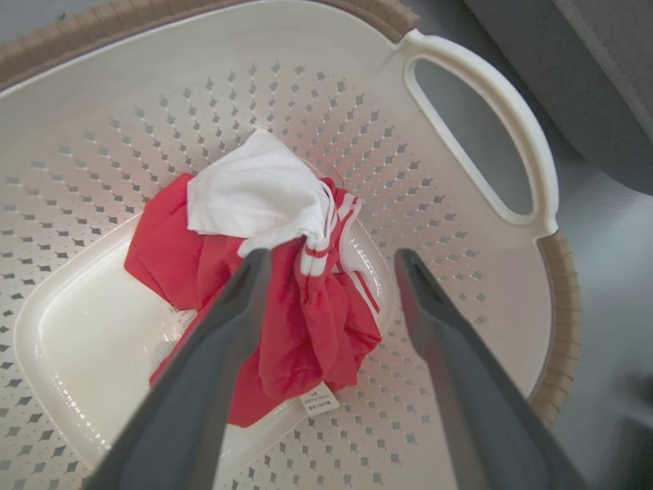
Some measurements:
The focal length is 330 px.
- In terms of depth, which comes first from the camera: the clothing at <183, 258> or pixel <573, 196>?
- The clothing at <183, 258>.
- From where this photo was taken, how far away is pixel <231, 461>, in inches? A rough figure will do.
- 9 in.
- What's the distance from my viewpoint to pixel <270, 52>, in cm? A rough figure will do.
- 17 cm.
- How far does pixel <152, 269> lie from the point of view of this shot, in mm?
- 217 mm.
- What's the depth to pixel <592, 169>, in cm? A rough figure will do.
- 34 cm.
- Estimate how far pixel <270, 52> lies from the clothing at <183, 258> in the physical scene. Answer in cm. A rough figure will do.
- 13 cm.
